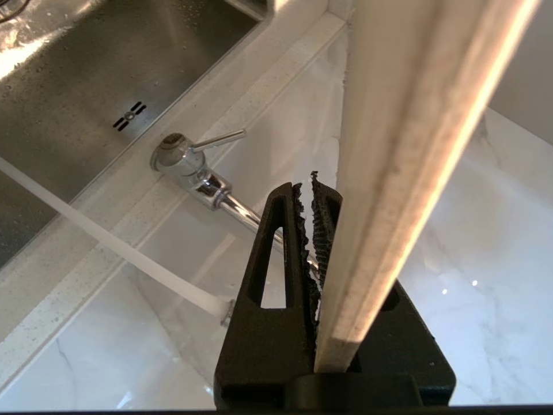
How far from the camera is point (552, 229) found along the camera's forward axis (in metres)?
0.572

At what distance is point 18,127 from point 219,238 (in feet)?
0.973

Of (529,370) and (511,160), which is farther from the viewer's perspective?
(511,160)

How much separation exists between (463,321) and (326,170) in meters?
0.291

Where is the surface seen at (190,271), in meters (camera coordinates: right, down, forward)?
(-0.121, 0.090, 0.516)

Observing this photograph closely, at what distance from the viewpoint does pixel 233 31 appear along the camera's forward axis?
1.772 ft

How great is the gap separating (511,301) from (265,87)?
0.498 m

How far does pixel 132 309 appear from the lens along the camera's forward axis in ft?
1.636

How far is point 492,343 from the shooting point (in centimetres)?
50.7

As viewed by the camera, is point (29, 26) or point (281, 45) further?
point (281, 45)

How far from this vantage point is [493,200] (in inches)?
23.01

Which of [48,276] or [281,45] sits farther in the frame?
[281,45]

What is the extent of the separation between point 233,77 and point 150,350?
401 millimetres

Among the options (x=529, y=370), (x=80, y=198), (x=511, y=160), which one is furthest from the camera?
(x=511, y=160)

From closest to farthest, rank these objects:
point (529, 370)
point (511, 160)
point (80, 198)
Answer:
point (80, 198) < point (529, 370) < point (511, 160)

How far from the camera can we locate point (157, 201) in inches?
21.43

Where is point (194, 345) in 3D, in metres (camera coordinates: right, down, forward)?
(-0.110, 0.184, 0.491)

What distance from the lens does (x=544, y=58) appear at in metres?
0.542

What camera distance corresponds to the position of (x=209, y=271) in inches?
20.46

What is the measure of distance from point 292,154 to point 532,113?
1.321 feet

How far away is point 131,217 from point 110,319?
142 millimetres

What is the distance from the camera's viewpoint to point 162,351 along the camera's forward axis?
484 millimetres

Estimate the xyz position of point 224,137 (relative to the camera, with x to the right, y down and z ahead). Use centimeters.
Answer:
(-5.9, -7.8, 41.2)
